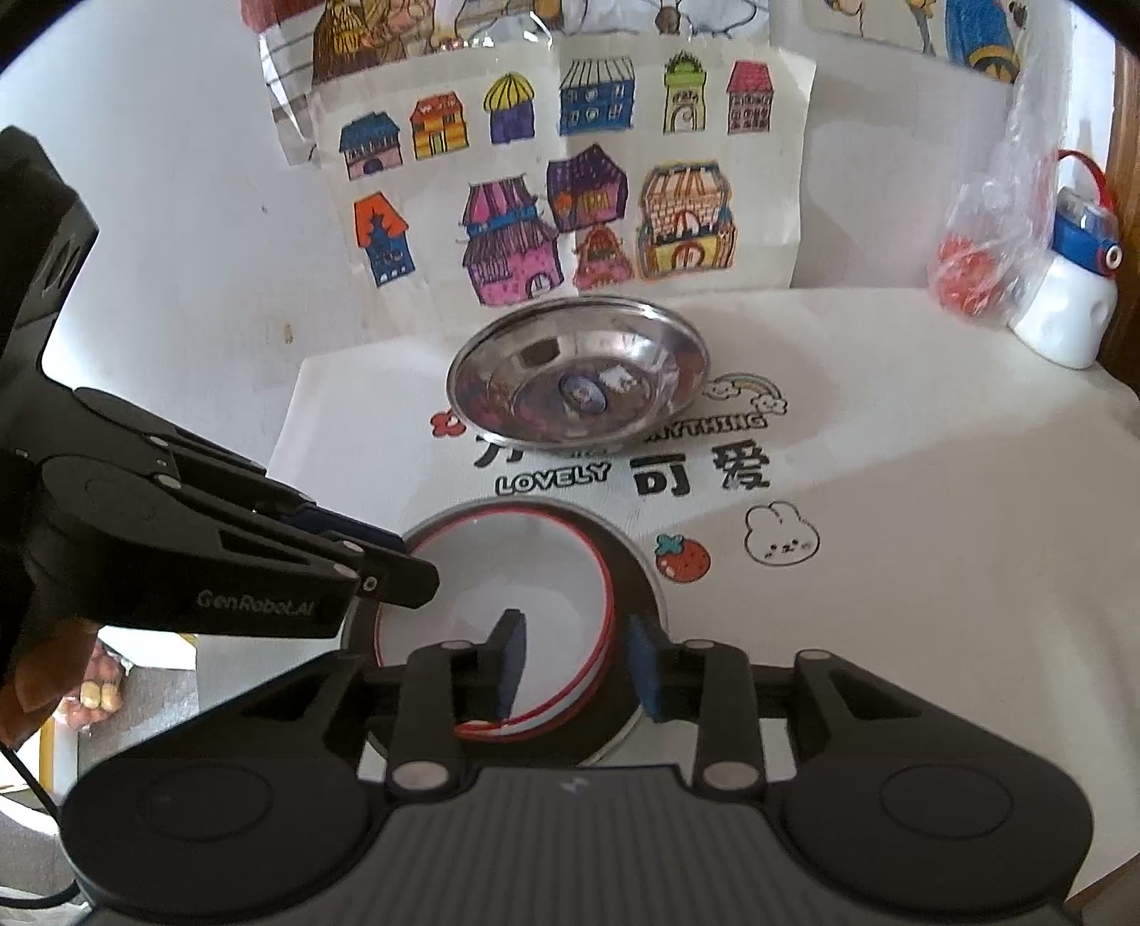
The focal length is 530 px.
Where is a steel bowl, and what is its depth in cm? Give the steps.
Position in the image: (588, 371)
Edge pixels: (447, 382), (709, 366)
Apparent size = sqrt((709 - 447)^2 + (382 - 366)^2) = 262 px
Physical size ≈ 16.2 cm
Depth = focal length * physical size / apparent size = 530 * 16.2 / 262 = 32.8 cm
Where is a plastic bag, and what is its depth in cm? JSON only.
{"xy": [975, 278], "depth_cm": 32.9}
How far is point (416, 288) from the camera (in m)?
0.404
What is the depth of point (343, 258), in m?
0.373
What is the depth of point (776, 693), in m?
0.089
